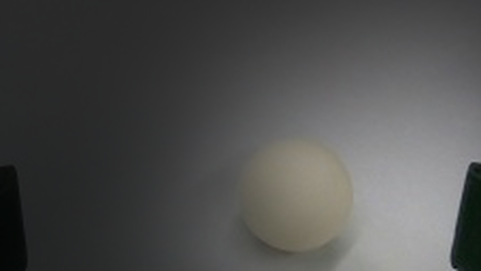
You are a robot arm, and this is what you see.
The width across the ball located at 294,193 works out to 0.038 m.
